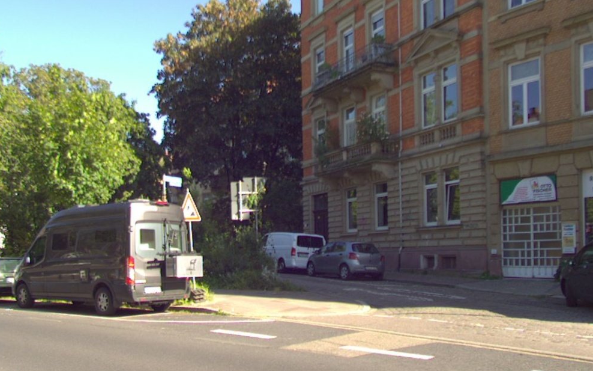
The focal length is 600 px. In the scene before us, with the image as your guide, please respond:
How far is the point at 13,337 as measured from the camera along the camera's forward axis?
916cm

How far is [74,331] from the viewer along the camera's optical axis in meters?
9.99

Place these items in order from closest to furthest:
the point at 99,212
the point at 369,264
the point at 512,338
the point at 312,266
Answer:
1. the point at 512,338
2. the point at 99,212
3. the point at 369,264
4. the point at 312,266

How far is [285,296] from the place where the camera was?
15902mm

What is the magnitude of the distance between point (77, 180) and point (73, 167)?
0.45 meters

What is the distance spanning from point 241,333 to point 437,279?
1219 cm

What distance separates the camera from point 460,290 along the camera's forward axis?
663 inches

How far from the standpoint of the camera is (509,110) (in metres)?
21.5

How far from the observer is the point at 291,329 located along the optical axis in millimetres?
10500

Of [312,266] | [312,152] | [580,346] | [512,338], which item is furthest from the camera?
[312,152]

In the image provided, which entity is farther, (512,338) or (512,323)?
(512,323)

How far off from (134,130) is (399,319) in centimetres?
2230

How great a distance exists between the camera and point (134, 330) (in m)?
10.2

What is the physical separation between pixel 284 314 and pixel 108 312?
418 cm

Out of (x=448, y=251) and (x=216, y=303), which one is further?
(x=448, y=251)

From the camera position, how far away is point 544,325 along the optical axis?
10643 mm

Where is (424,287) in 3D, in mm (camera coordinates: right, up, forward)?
(3702, -2893, 17603)

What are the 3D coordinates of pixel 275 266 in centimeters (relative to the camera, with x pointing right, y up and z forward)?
(-71, -253, 1929)

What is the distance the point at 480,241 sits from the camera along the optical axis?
852 inches

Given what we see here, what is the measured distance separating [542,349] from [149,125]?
88.7 ft

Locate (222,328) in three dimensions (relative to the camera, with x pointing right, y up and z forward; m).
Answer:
(-1.34, -2.48, 10.52)

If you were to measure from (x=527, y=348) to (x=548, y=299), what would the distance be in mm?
6276
